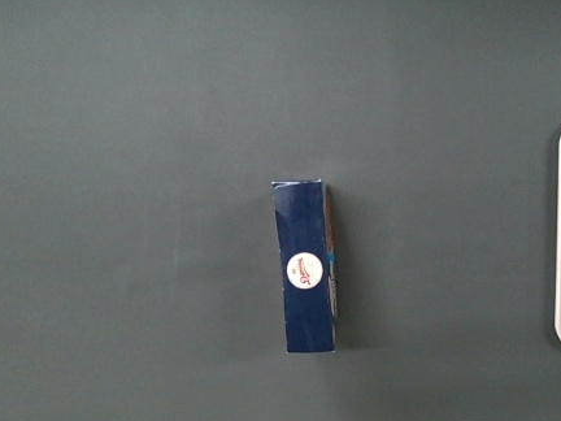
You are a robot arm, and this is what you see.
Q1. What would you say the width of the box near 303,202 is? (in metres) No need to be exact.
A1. 0.05 metres

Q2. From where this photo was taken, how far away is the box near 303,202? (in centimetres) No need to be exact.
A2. 44 centimetres

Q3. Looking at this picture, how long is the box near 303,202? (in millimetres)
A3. 153 millimetres

